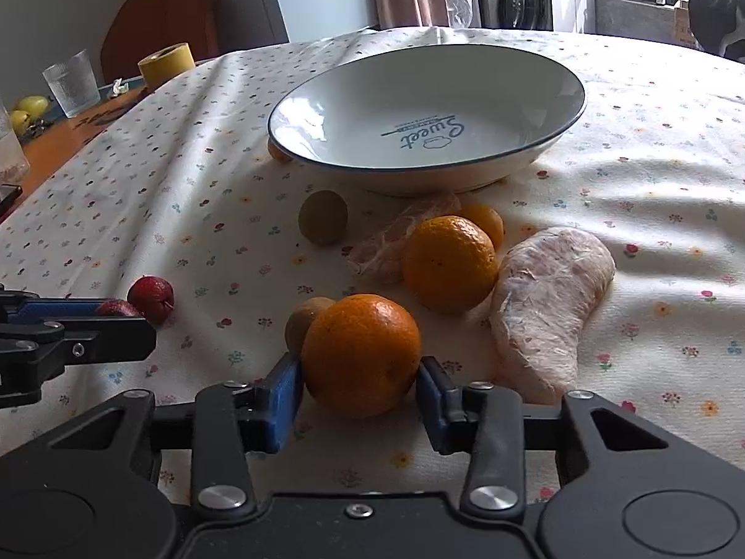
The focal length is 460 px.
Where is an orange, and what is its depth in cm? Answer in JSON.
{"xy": [361, 354], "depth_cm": 12.8}
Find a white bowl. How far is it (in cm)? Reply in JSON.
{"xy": [454, 117], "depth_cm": 32.2}
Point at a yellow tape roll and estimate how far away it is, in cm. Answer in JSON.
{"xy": [171, 61], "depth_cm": 58.0}
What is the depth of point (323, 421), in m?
0.17
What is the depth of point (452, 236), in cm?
17.9
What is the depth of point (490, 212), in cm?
21.0
